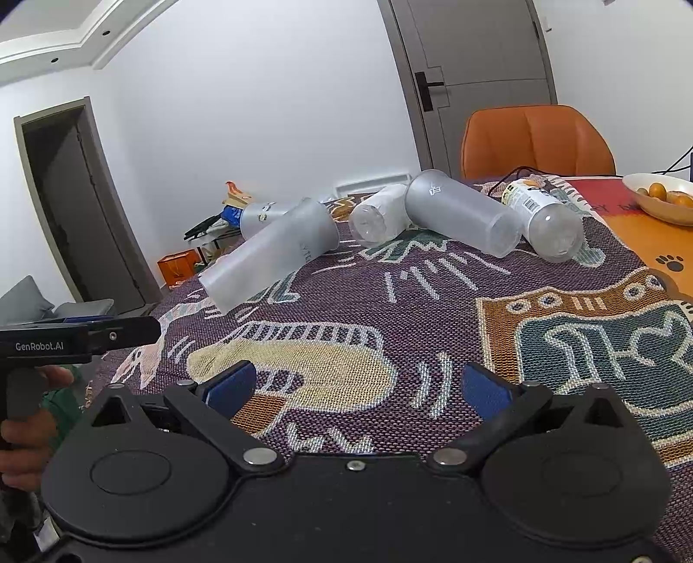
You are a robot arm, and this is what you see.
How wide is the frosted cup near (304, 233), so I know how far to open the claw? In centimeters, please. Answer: 6.8 centimeters
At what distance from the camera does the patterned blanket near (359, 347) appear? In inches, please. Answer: 10.6 inches
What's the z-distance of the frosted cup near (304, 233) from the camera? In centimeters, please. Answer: 41.0 centimeters
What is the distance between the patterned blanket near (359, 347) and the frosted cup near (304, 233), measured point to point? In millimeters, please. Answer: 197 millimeters
